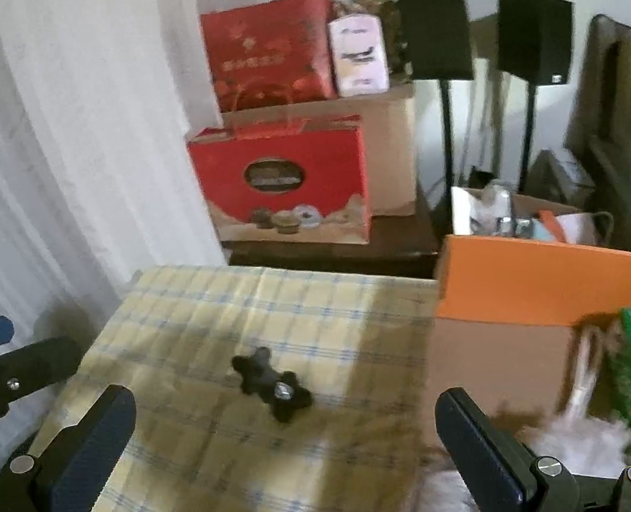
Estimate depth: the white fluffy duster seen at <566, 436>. 160 millimetres
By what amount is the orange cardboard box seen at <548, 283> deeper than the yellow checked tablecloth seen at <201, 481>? 38 millimetres
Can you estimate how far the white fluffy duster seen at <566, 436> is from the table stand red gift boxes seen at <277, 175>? 589 millimetres
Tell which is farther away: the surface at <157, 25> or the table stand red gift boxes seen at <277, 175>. the table stand red gift boxes seen at <277, 175>
